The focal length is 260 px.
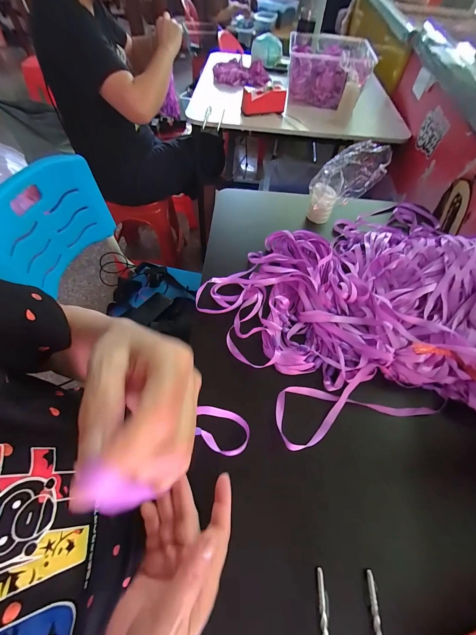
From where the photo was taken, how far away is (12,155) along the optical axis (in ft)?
5.703

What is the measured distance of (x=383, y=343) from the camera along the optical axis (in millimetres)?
355

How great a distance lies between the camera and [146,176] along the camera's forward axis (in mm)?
1200

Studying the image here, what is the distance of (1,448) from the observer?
17.8 centimetres

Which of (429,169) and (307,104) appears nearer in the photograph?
(429,169)

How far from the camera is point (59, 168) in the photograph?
0.603 m

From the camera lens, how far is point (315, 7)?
3.902ft

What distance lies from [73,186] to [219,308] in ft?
1.811

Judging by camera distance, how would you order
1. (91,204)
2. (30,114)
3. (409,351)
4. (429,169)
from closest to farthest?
(409,351) < (91,204) < (429,169) < (30,114)

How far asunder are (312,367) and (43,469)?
31.0 centimetres

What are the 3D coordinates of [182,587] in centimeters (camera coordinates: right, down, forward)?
(-4.0, 19.2, 18.4)

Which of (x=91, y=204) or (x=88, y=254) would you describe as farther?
(x=88, y=254)

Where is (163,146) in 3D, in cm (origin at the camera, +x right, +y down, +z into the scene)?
(-30.1, -69.0, 104.3)

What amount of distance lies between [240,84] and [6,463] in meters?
1.583

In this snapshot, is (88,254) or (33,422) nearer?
(33,422)

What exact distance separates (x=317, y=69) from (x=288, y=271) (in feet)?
3.813

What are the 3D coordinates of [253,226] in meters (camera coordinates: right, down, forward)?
(0.043, -0.258, 0.731)

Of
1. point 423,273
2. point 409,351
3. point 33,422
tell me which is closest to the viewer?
point 33,422

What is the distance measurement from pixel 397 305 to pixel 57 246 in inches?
30.51

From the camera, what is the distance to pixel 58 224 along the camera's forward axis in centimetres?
64.6

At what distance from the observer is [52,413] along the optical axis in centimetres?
22.1

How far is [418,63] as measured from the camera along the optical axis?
1169 mm

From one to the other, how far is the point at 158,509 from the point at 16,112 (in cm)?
218.2
